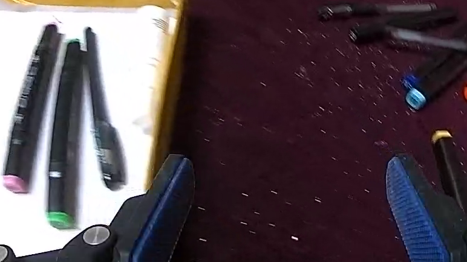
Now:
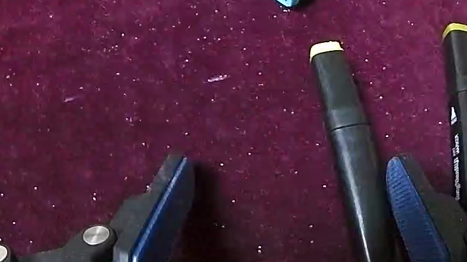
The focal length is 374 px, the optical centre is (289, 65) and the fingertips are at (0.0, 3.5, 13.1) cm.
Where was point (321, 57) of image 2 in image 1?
[442, 140]
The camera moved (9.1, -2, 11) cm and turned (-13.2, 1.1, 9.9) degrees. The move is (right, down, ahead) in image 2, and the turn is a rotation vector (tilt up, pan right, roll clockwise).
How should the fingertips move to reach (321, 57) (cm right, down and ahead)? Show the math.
Match in image 1: (442, 140)
Lens distortion: too large to triangulate
Depth by eye ≈ 14.1 cm
Right of the camera = (x - centre x) * depth / focal length = (321 - 289) * 14.1 / 374 = 1.2 cm
Down from the camera = (y - centre y) * depth / focal length = (57 - 65) * 14.1 / 374 = -0.3 cm
Offset = (right, down, depth) - fingertips = (1.2, -0.3, 14.1) - (0.0, 3.5, 13.1) = (1.2, -3.8, 1.0) cm
If I closed now, would that point be between the fingertips? no
